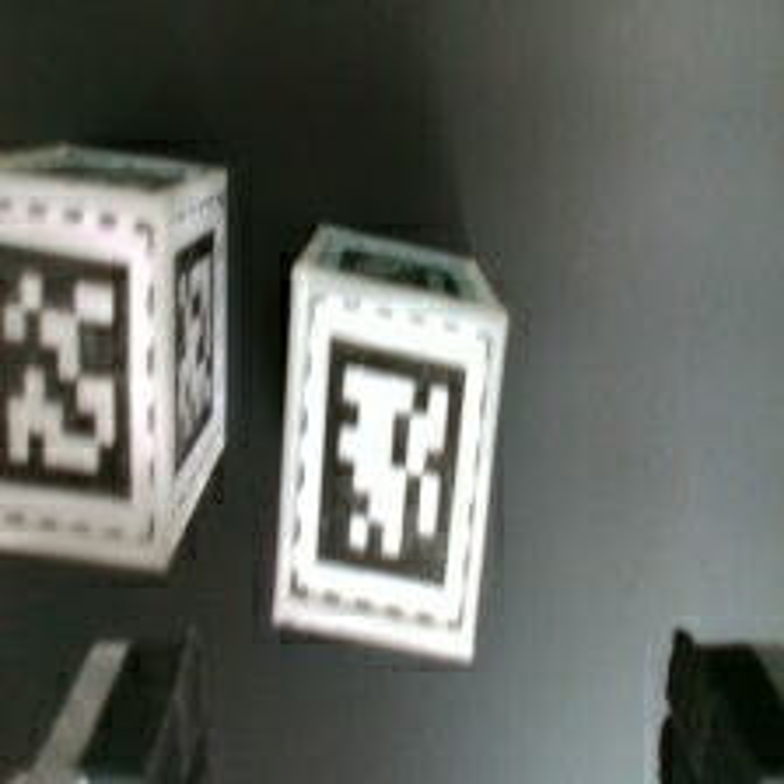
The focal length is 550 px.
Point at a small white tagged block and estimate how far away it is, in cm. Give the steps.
Pixel: (397, 348)
Endpoints: (285, 433), (490, 454)
Apparent size = √((490 − 285)² + (454 − 433)²) = 206 px
True size ≈ 3.0 cm
Distance = focal length × true size ÷ apparent size = 550 × 3.0 ÷ 206 = 8.0 cm
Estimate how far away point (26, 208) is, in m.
0.075
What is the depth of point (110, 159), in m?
0.101
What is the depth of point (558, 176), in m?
0.106
